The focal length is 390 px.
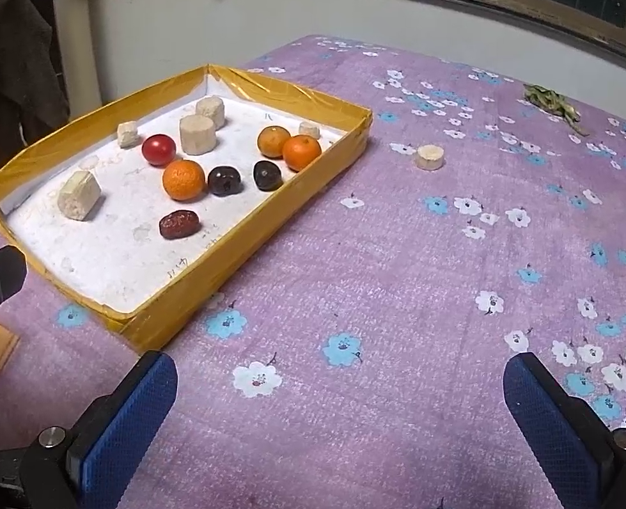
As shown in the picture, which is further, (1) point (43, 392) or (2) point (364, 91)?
(2) point (364, 91)

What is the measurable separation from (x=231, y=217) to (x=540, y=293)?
0.794 ft

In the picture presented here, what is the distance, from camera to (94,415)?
7.3 cm

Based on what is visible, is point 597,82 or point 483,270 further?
point 597,82

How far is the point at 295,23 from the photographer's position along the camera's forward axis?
133.3 centimetres

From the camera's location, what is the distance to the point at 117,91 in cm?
183.3

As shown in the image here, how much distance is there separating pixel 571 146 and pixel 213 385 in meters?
0.540

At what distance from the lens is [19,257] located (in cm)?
12.3

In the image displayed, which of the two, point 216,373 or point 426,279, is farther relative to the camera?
point 426,279

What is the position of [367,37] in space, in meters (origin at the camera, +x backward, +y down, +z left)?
(-1.280, -0.798, -0.194)

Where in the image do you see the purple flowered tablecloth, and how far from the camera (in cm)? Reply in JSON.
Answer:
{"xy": [404, 300], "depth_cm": 24.9}

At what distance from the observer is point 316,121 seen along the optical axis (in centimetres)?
41.2

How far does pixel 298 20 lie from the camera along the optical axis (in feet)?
4.328

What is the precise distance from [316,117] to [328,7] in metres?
1.137

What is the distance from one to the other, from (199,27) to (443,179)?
1.558m

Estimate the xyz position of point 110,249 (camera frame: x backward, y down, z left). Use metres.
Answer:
(-0.261, -0.002, 0.148)

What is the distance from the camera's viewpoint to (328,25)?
1.299 metres

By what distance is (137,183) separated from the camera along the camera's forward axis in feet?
1.048
